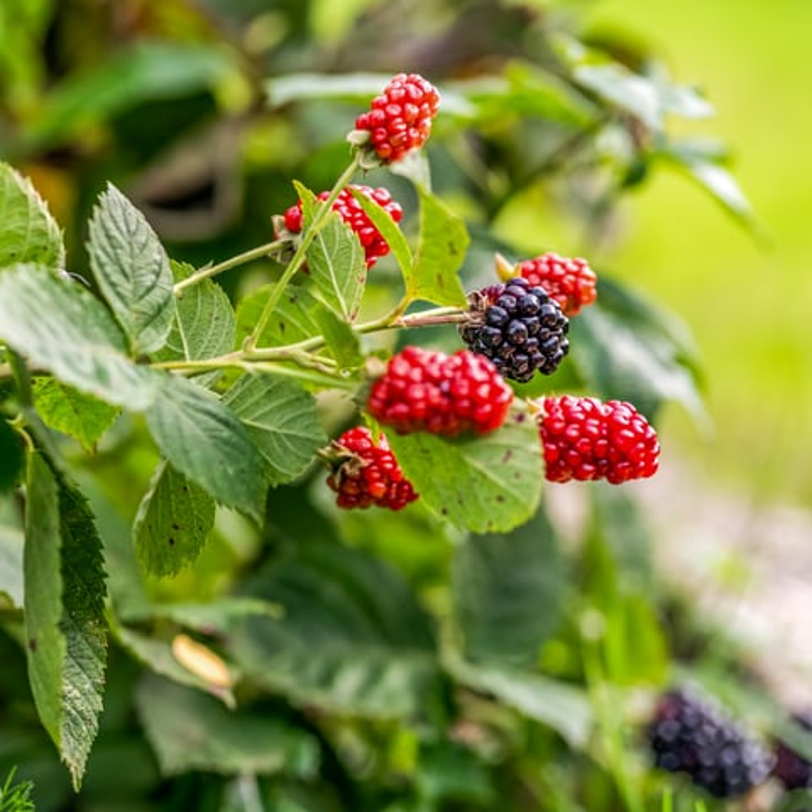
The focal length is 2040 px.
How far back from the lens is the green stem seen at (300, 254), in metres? 0.28m
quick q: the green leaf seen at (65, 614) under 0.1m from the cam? no
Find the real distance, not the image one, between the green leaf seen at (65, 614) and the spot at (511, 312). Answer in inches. 3in
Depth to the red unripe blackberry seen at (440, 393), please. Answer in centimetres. 26cm
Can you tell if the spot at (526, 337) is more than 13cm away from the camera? yes
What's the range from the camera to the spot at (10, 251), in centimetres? 28cm
